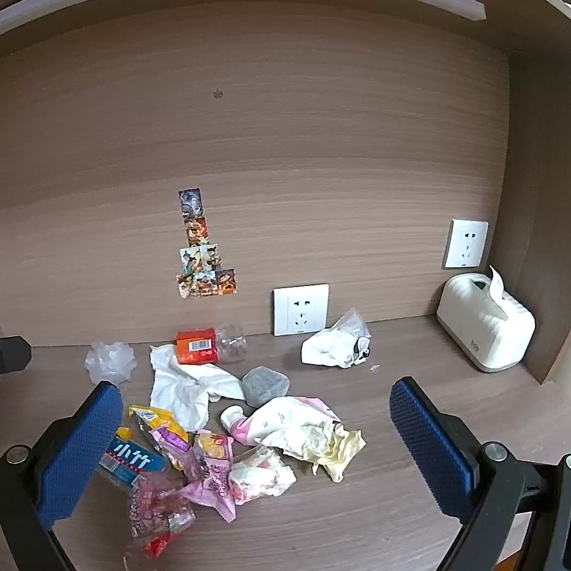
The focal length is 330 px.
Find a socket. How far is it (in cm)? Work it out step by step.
Location: (300, 309)
Opposite edges: (272, 312), (328, 307)
Apparent span = sqrt((328 - 272)^2 + (312 - 307)^2) = 56 px
True span ≈ 9.0 cm
Depth = focal length * true span / apparent span = 330 * 9.0 / 56 = 53.0 cm
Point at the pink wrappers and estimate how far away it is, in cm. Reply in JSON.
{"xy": [211, 478], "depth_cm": 27.3}
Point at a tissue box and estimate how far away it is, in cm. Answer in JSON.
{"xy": [487, 325], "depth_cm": 39.8}
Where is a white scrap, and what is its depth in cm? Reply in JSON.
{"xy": [334, 348], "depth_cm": 44.2}
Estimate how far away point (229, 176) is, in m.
0.409
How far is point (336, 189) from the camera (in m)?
0.428
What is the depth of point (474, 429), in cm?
33.2
